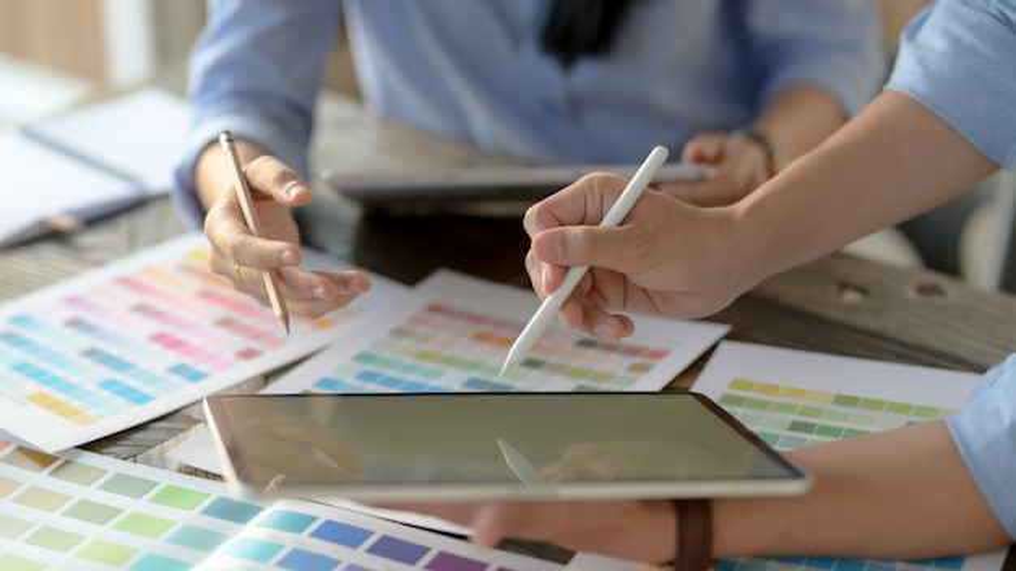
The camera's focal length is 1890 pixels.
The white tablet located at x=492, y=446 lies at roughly 36 inches from the camera.
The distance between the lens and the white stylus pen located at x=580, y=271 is 39 inches.
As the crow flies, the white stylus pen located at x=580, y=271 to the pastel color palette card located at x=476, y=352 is 6 inches.
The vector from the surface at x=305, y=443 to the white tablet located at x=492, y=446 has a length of 3 inches.
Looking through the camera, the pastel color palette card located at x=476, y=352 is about 44 inches away.
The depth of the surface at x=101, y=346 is 44 inches.
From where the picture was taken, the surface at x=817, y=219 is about 42 inches away.
